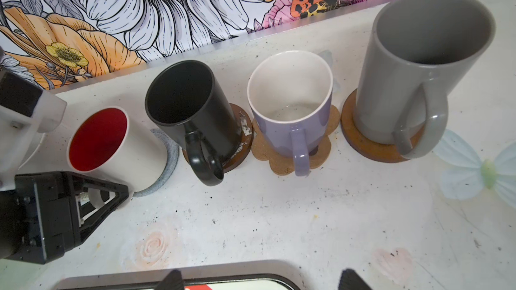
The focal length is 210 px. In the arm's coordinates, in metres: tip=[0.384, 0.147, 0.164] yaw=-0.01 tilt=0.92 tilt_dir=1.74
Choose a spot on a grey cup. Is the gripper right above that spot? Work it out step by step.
Grey cup: pixel (433, 34)
Where the gripper would land: (292, 270)
Offset right in the picture ≈ 0.151 m
Offset up in the picture ≈ 0.186 m
Picture right, in the arm's axes = (cos(yaw), sin(yaw)) = (cos(-0.01), sin(-0.01)) = (1.000, -0.010)
Picture up, in the arm's axes = (-sin(yaw), cos(yaw)) = (0.010, 1.000)
Move = offset right · picture right + offset up · picture up = 0.151 · (1.000, -0.010) + 0.186 · (0.010, 1.000) = (0.153, 0.184) m
Goal = tip + move = (0.384, 0.147) + (0.153, 0.184) = (0.537, 0.331) m
Distance to move = √(0.153² + 0.184²) = 0.239 m
Lined up (within 0.02 m)? 0.239 ≥ 0.02, so no
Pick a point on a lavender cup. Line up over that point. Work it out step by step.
Lavender cup: pixel (291, 80)
Where the gripper would land: (292, 270)
Offset right in the picture ≈ 0.018 m
Offset up in the picture ≈ 0.195 m
Picture right, in the arm's axes = (cos(yaw), sin(yaw)) = (cos(-0.01), sin(-0.01)) = (1.000, -0.010)
Picture up, in the arm's axes = (-sin(yaw), cos(yaw)) = (0.010, 1.000)
Move = offset right · picture right + offset up · picture up = 0.018 · (1.000, -0.010) + 0.195 · (0.010, 1.000) = (0.020, 0.195) m
Goal = tip + move = (0.384, 0.147) + (0.020, 0.195) = (0.404, 0.342) m
Distance to move = √(0.020² + 0.195²) = 0.196 m
Lined up to begin with (within 0.02 m)? 0.196 ≥ 0.02, so no
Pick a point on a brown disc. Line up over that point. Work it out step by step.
Brown disc: pixel (382, 153)
Where the gripper would land: (292, 270)
Offset right in the picture ≈ 0.116 m
Offset up in the picture ≈ 0.118 m
Picture right, in the arm's axes = (cos(yaw), sin(yaw)) = (cos(-0.01), sin(-0.01)) = (1.000, -0.010)
Picture up, in the arm's axes = (-sin(yaw), cos(yaw)) = (0.010, 1.000)
Move = offset right · picture right + offset up · picture up = 0.116 · (1.000, -0.010) + 0.118 · (0.010, 1.000) = (0.117, 0.117) m
Goal = tip + move = (0.384, 0.147) + (0.117, 0.117) = (0.501, 0.264) m
Distance to move = √(0.117² + 0.117²) = 0.165 m
Lined up to begin with (within 0.02 m)? 0.165 ≥ 0.02, so no
